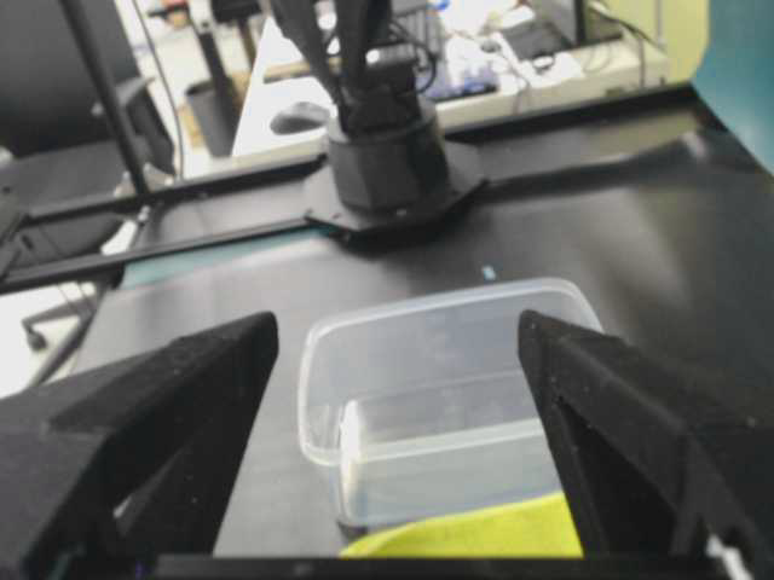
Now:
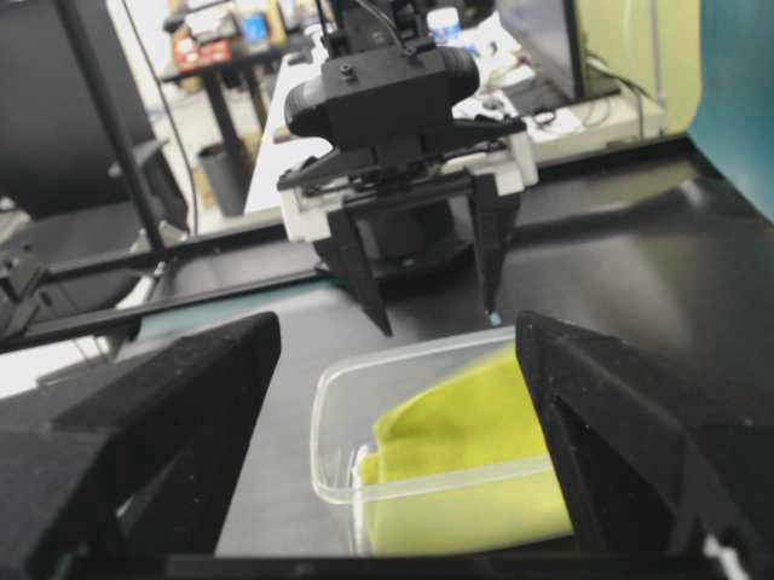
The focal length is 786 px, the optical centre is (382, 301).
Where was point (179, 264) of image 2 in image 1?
[164, 208]
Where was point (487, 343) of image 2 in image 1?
[480, 300]
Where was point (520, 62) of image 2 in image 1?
[520, 3]
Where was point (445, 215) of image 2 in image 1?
[440, 164]
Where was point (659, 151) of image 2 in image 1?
[661, 101]
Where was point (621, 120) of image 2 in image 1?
[621, 66]
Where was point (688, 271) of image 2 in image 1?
[689, 227]
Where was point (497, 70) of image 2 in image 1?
[495, 11]
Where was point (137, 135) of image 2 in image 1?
[120, 73]
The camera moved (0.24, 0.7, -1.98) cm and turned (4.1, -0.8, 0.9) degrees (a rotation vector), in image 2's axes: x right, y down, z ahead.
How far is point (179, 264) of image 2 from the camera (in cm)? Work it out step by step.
Match in image 1: (164, 208)
Lens distortion: small
With the camera's turn undone = (164, 208) rotated by (-4.1, 0.8, -0.9) degrees = (176, 268)
Disparity in y = 268 - 264 = 4 px, too small to triangulate
Estimated depth ~ 95.2 cm
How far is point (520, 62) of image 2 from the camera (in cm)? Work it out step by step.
Match in image 1: (520, 3)
Lens distortion: small
With the camera's turn undone = (520, 3) rotated by (-4.1, 0.8, -0.9) degrees = (524, 63)
Disparity in x = 524 - 520 = 4 px, too small to triangulate
Estimated depth ~ 145.4 cm
